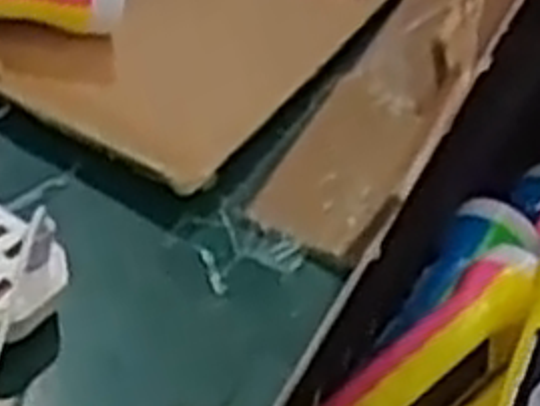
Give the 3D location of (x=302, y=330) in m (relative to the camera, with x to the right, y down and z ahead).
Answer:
(0.012, 0.050, 0.554)

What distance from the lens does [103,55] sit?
2.048 ft

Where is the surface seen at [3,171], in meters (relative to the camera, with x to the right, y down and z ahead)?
(-0.113, -0.013, 0.581)

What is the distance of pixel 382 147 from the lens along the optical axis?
63.5 cm

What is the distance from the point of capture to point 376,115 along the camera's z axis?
0.652 meters

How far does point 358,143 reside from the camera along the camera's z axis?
0.632m

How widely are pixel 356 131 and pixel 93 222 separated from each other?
0.452 feet

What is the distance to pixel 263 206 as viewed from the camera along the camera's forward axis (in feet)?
1.948

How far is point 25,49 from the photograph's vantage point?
61.3cm

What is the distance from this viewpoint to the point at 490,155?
2.802 feet

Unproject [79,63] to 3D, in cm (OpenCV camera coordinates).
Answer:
(-8.5, -6.3, 61.9)

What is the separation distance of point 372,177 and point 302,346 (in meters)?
0.097

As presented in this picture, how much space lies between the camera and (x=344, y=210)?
1.949ft

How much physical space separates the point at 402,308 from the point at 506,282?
7.0 cm

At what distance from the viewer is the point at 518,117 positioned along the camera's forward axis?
86.2 cm

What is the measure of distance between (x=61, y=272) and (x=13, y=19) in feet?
0.524
